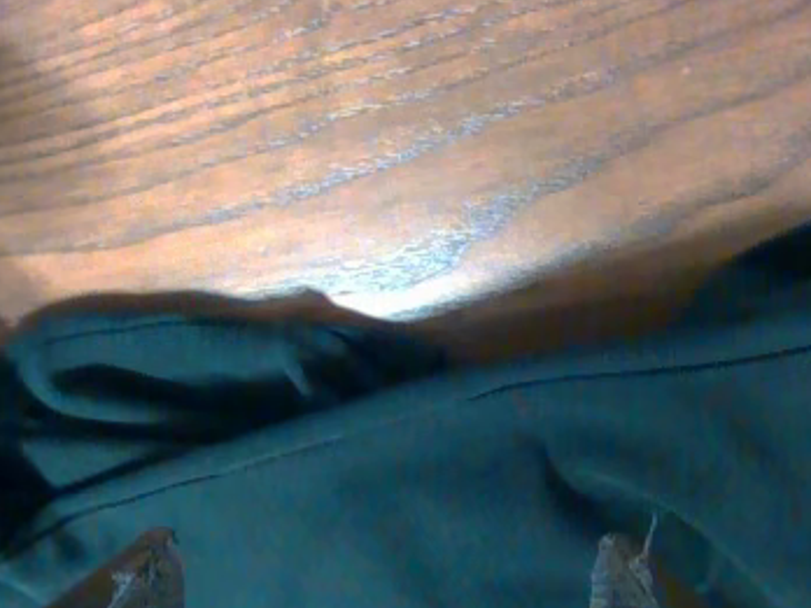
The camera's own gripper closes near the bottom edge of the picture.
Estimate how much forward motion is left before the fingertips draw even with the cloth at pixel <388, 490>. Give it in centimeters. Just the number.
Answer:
12.8
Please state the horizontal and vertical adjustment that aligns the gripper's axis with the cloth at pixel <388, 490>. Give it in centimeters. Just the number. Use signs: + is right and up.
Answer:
-0.1, -8.3
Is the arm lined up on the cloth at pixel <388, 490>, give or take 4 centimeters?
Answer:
no
